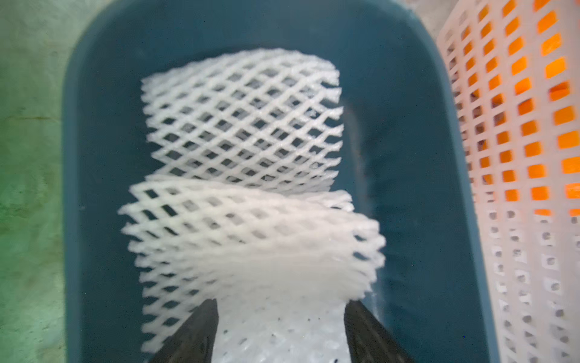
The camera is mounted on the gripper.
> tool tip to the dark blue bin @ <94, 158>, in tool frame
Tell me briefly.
Go 0.074 m to the left, 0.062 m up and 0.013 m forward.
